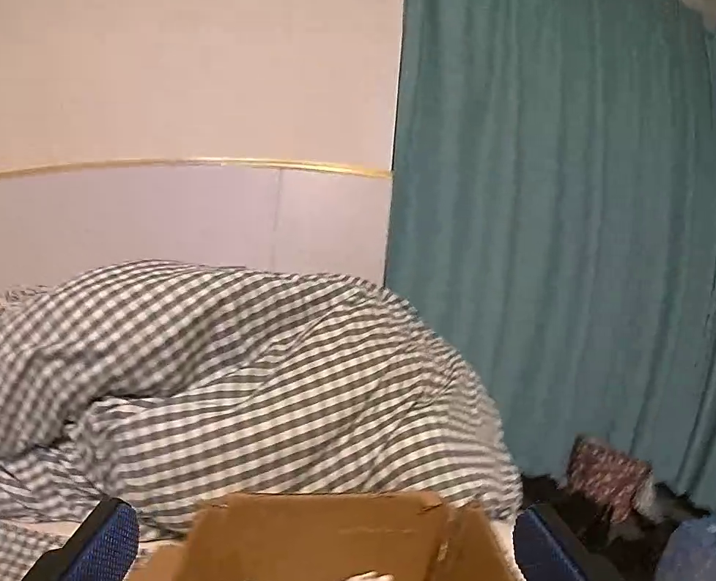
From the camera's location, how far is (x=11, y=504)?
0.436m

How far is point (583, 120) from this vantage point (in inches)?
57.36

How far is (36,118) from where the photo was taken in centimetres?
115.8

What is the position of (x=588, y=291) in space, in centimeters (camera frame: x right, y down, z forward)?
(87.2, -2.8, 156.1)

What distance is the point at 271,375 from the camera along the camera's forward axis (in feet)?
1.747

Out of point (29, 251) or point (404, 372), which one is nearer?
point (404, 372)

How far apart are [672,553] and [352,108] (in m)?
1.815

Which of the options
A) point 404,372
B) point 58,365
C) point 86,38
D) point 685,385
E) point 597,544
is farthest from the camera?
point 685,385

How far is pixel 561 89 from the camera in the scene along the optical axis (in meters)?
1.428

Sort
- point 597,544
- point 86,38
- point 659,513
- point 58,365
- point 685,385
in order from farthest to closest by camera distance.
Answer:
point 685,385 → point 659,513 → point 597,544 → point 86,38 → point 58,365

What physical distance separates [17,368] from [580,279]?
167.3cm

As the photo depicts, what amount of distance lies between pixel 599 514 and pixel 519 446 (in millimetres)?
433

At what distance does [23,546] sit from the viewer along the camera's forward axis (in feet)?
1.277

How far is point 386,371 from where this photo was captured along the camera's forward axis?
22.33 inches

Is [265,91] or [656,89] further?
[656,89]

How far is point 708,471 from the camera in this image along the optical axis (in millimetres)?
1526

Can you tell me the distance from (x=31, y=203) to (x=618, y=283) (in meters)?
2.125

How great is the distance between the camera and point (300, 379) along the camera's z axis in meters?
0.524

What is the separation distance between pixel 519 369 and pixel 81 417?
1.457 meters

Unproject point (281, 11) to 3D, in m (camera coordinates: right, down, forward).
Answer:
(-0.220, -0.900, 1.226)

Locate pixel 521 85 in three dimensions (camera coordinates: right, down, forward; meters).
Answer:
(0.570, -0.738, 1.404)

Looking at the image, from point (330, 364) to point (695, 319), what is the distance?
1.911m

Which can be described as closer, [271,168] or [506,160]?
[271,168]
